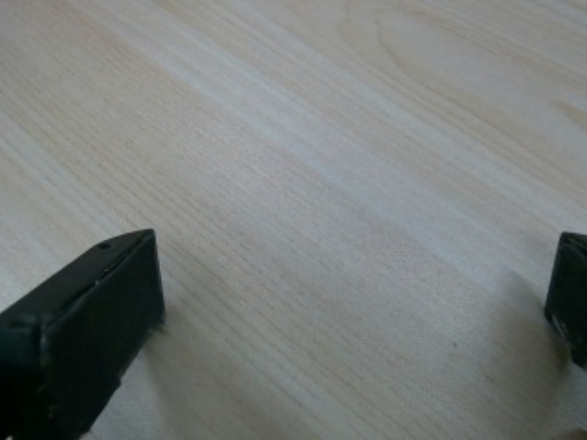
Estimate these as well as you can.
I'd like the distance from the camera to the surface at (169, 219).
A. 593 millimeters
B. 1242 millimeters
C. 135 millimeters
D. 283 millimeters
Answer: C.
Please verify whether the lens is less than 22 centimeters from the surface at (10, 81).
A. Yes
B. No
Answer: A.
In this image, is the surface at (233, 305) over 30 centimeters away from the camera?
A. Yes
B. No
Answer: B.
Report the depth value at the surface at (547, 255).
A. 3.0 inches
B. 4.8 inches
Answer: B.
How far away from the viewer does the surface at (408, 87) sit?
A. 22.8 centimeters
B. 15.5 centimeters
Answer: B.
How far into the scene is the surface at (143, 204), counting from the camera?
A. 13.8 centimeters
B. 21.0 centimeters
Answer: A.
